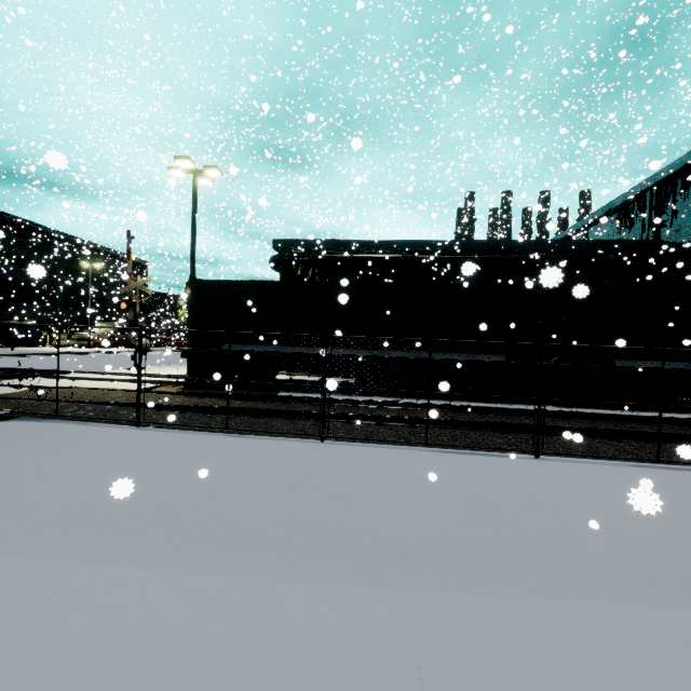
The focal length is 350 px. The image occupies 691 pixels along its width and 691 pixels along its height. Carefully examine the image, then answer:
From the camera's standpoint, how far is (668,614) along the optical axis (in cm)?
252

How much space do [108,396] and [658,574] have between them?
39.8 ft

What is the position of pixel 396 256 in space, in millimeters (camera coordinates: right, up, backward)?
(4198, 7291, -28281)

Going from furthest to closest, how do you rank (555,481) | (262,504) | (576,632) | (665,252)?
(665,252), (555,481), (262,504), (576,632)

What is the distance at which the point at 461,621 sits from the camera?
2383 millimetres

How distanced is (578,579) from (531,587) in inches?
22.5

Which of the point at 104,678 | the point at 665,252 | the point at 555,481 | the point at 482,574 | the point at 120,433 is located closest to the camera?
the point at 104,678

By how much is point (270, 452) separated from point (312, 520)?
2179mm

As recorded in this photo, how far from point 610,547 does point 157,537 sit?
5.27 m

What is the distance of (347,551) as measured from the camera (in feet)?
12.8

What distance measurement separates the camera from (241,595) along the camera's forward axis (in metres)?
2.55

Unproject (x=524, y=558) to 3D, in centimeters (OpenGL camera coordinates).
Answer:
(199, -237, -384)

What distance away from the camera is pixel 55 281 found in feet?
147

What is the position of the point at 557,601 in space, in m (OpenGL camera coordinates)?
(1.60, -1.93, -2.60)

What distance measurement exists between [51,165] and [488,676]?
4247mm

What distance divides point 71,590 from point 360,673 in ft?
7.13

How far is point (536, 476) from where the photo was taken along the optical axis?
560 centimetres

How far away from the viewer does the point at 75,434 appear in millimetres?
7004

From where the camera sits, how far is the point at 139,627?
2229 mm

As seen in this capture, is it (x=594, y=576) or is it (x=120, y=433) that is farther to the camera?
(x=120, y=433)

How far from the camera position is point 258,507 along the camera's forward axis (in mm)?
4535

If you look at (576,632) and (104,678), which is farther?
(576,632)

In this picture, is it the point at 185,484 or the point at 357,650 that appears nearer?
the point at 357,650
